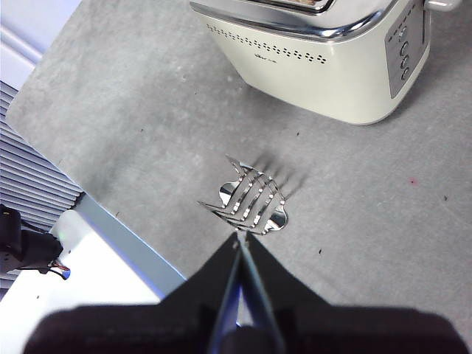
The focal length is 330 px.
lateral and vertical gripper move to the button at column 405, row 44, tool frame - Right by 15.9 centimetres, up by 7.4 centimetres.
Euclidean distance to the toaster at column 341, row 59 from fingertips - 24.3 centimetres.
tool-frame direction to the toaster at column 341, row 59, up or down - Up.
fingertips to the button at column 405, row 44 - 30.1 centimetres.
